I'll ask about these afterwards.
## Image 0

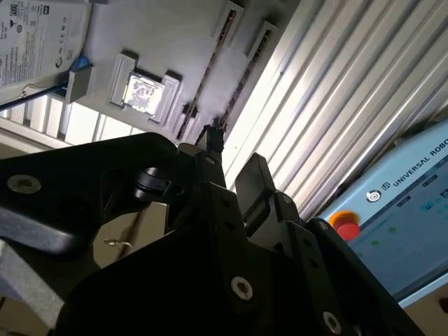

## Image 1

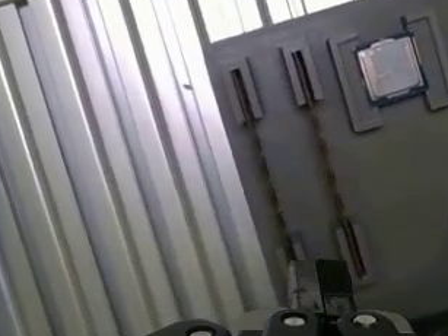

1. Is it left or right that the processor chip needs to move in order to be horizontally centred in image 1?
Left.
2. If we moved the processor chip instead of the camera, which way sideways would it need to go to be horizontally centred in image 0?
Right.
